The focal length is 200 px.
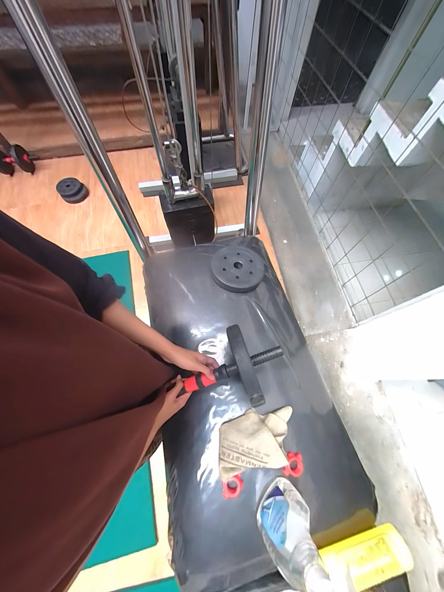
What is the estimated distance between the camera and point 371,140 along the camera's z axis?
1173 millimetres

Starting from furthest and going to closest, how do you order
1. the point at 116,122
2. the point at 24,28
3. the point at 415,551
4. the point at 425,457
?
1. the point at 116,122
2. the point at 425,457
3. the point at 415,551
4. the point at 24,28

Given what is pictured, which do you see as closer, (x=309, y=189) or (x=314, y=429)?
(x=314, y=429)

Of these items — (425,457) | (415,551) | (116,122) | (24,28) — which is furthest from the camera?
(116,122)

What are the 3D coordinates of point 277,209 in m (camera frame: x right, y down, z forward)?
(0.408, -0.636, 1.510)

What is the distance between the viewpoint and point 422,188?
143.6 cm

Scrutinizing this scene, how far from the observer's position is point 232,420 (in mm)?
465

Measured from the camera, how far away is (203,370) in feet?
1.406

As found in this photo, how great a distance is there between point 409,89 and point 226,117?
150.2 cm

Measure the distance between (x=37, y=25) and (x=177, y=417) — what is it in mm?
781

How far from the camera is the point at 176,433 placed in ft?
1.627

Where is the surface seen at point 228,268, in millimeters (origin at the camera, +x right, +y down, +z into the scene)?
(20, -85, 636)

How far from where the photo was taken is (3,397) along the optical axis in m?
0.129

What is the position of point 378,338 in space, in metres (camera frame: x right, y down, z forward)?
(0.834, 0.226, 1.092)

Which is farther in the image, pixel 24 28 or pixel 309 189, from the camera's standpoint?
pixel 309 189

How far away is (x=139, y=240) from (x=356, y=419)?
4.221 ft

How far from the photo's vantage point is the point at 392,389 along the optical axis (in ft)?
4.723

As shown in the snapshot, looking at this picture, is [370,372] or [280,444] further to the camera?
[370,372]

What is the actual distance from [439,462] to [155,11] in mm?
2725

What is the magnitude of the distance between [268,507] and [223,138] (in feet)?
7.467

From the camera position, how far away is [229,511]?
0.424m

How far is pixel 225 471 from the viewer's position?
16.26 inches

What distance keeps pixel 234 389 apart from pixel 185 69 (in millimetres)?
911
